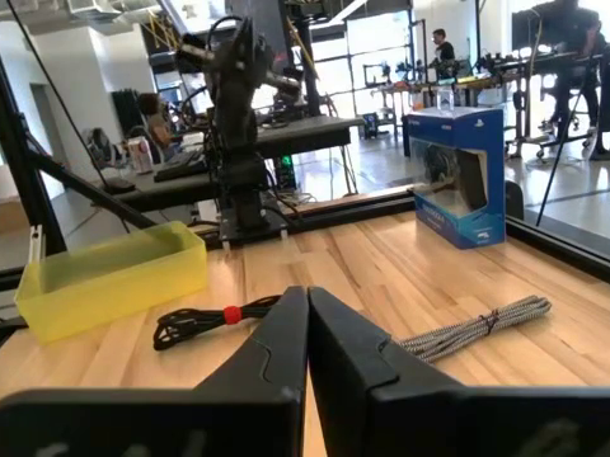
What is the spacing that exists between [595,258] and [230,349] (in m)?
0.43

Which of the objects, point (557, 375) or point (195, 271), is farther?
point (195, 271)

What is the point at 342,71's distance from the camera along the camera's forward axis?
16.078ft

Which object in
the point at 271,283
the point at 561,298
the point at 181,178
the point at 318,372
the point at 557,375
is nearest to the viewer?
the point at 318,372

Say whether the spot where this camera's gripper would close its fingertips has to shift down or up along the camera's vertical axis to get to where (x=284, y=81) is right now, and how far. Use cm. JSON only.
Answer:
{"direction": "up", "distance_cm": 23.1}

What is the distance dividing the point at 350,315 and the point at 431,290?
0.45 meters

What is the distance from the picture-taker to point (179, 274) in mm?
572

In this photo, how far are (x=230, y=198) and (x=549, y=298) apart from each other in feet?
1.69

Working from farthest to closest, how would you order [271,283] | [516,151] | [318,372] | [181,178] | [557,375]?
1. [516,151]
2. [181,178]
3. [271,283]
4. [557,375]
5. [318,372]

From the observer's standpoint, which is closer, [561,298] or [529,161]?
[561,298]

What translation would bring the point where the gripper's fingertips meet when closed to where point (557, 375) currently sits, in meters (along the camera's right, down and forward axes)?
(0.203, 0.100, 0.239)

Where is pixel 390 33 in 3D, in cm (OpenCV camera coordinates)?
(96.9, -223.2, 479.3)

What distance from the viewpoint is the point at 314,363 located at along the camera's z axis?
0.09 metres

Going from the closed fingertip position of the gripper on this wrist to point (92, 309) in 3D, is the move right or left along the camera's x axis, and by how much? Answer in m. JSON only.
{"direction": "left", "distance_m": 0.283}

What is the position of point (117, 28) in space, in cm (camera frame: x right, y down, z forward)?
(-225.5, -240.8, 473.8)

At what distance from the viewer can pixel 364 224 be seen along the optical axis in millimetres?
771

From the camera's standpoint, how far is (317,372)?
0.294ft

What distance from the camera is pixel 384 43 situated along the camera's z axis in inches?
189.99

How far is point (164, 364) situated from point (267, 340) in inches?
15.88

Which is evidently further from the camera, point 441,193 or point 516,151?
point 516,151

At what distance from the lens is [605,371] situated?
34.7 cm

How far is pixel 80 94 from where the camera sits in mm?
4858

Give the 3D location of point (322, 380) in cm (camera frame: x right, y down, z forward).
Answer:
(0.3, 3.2, 8.5)

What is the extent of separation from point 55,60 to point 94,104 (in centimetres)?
65.4

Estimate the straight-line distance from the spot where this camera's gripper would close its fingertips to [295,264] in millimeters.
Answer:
528

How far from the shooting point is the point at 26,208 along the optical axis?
667mm

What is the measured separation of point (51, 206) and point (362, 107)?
4687 millimetres
